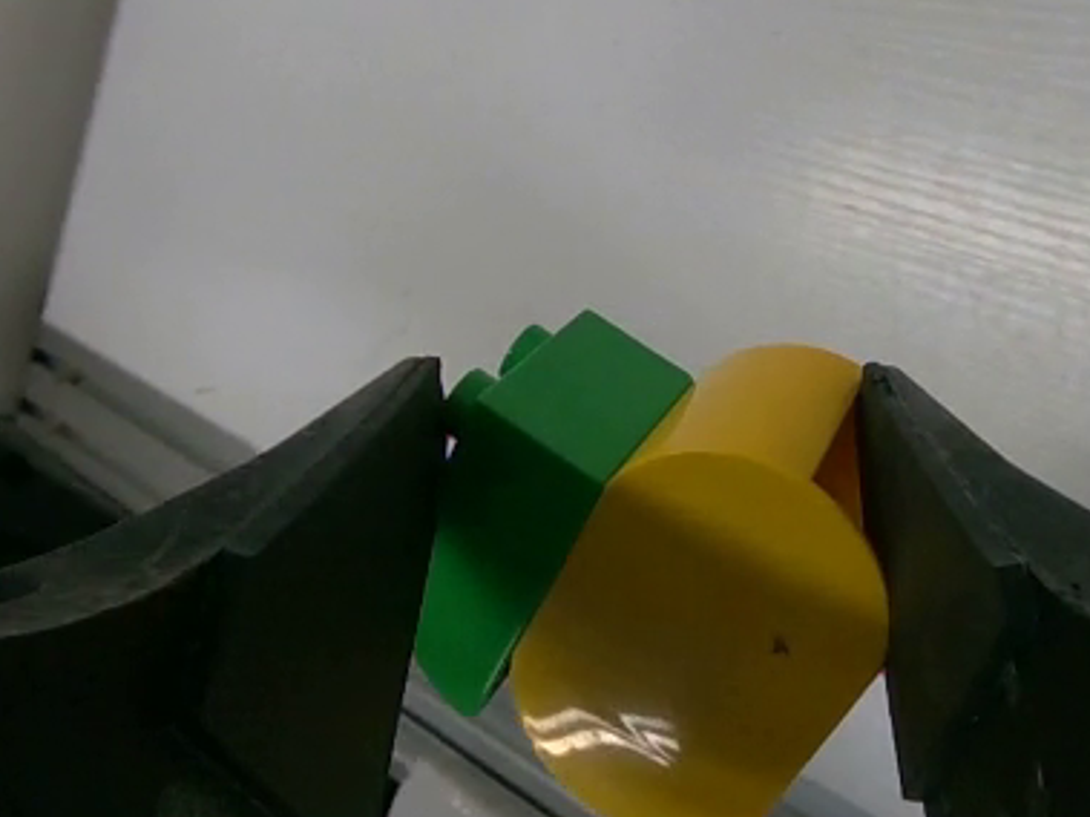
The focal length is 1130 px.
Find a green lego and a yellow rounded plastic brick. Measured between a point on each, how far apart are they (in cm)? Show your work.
Green lego: at (545, 430), depth ≈ 14.1 cm
Yellow rounded plastic brick: at (706, 637), depth ≈ 13.5 cm
Gap in the image plane ≈ 3.1 cm
Depth gap = 14.1 − 13.5 = 0.6 cm
Straight-line distance = √(gap in the image plane² + depth gap²) = √(3.1² + 0.6²) = 3.2 cm
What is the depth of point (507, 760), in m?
0.405
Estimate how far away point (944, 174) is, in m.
0.328
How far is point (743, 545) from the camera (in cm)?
13.0
